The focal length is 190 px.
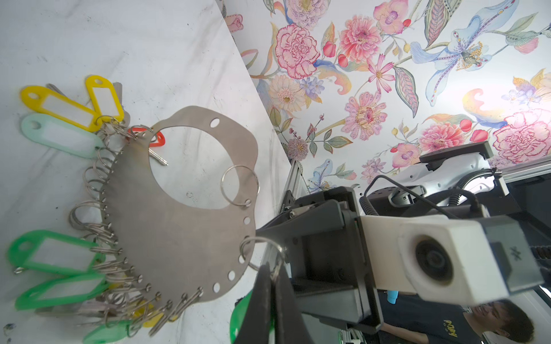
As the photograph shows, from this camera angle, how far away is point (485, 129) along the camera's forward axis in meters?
0.594

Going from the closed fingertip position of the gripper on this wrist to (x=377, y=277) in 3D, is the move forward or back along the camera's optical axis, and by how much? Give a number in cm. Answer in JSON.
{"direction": "forward", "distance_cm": 5.3}

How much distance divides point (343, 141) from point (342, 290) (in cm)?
63.4

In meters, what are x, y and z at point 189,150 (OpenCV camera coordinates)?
(-0.121, -0.023, 0.280)

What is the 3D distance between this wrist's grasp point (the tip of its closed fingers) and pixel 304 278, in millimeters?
87

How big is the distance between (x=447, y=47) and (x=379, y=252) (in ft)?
2.236

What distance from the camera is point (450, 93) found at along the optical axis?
58.0cm

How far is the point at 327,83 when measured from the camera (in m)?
0.641

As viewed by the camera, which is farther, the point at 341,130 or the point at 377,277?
the point at 341,130

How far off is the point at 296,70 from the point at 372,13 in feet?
0.820

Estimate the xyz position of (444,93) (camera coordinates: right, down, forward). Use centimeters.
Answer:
(52.2, -20.7, 58.4)

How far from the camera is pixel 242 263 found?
105mm

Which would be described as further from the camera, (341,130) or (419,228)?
(341,130)

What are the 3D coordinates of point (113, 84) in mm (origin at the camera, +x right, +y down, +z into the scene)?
(-174, -84, 211)

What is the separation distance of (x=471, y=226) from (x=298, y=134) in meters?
0.659

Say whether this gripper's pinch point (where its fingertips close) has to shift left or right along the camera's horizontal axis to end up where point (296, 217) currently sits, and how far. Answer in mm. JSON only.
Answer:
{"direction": "right", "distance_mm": 18}

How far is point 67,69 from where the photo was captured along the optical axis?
6.97 inches

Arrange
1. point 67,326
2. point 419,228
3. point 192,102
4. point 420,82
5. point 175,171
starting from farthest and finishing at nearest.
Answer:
point 420,82
point 192,102
point 175,171
point 67,326
point 419,228

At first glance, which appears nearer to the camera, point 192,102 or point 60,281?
point 60,281

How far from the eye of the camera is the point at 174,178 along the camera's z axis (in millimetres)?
244

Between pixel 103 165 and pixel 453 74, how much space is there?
2.699 ft

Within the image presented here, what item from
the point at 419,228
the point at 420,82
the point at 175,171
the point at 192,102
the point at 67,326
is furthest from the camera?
the point at 420,82

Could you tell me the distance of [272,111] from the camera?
2.352ft

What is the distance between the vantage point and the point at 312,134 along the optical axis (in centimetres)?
71.9

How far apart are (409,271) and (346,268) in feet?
0.142

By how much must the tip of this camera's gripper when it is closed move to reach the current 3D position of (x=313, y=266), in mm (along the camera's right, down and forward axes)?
(37, 30, 75)

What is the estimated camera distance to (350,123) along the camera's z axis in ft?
2.213
